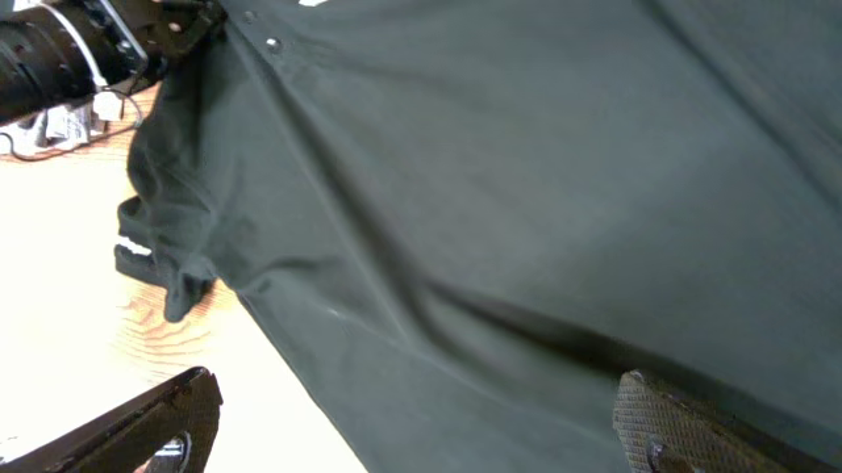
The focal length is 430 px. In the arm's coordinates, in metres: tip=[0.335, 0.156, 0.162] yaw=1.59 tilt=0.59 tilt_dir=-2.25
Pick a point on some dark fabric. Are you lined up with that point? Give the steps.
Dark fabric: pixel (497, 191)
Going straight down, the gripper lands at: (553, 280)
Offset right in the image ≈ -0.035 m
Offset up in the image ≈ 0.052 m
Image right, in the arm's axes = (cos(yaw), sin(yaw)) = (cos(1.59), sin(1.59)) = (-0.019, 1.000)
Image up, in the arm's axes = (-sin(yaw), cos(yaw)) = (-1.000, -0.019)
Move = offset right · image right + offset up · image up = -0.035 · (-0.019, 1.000) + 0.052 · (-1.000, -0.019) = (-0.051, -0.036) m
New position = tip + move = (0.335, 0.156) + (-0.051, -0.036) = (0.284, 0.120) m
Length of the move = √((-0.051)² + (-0.036)²) = 0.062 m
Lined up (within 0.02 m)? 0.062 ≥ 0.02, so no
